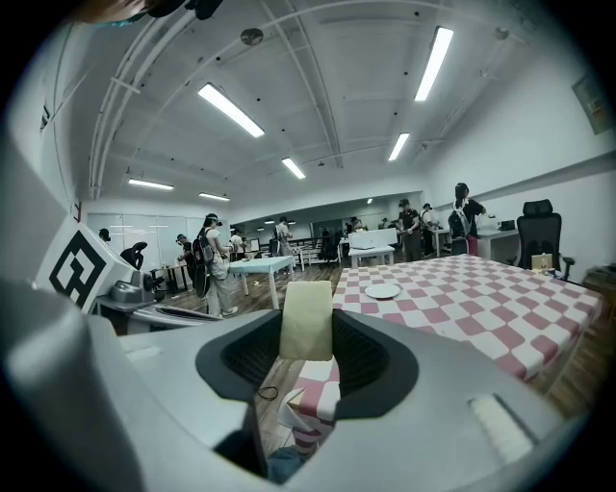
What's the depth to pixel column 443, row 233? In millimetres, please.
It's about 3280mm away.
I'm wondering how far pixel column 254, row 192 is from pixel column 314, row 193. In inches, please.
Roughly 99.5in.
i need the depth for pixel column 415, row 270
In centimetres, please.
The depth is 76.2cm.
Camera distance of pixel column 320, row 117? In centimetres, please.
It's roughly 243.9cm from the lens.
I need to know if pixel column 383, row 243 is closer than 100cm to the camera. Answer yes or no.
no
